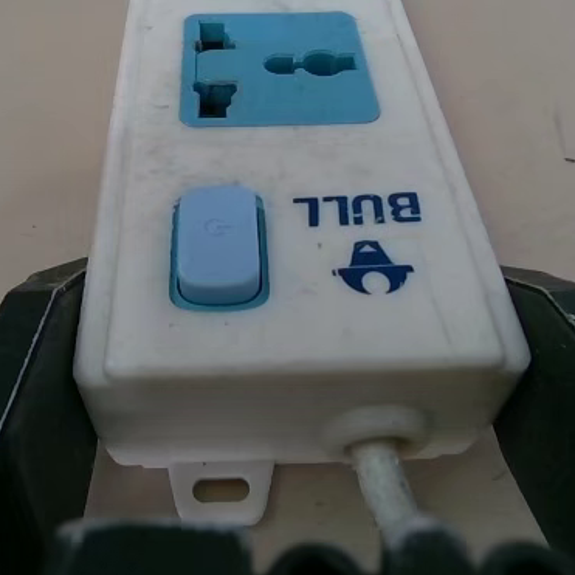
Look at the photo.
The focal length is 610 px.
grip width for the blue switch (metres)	0.011
